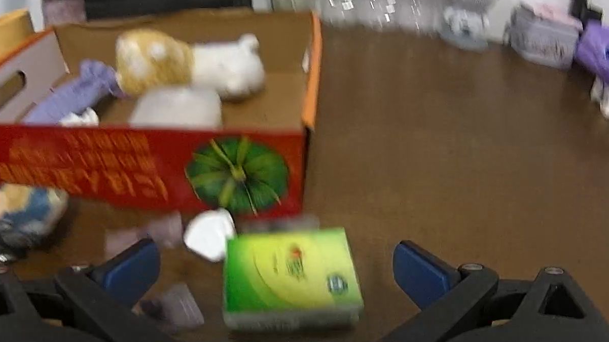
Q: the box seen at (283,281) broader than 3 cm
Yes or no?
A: yes
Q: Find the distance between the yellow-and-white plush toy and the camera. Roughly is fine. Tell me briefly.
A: Roughly 30 cm.
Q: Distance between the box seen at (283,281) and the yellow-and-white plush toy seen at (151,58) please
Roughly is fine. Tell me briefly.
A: I get 22 cm.
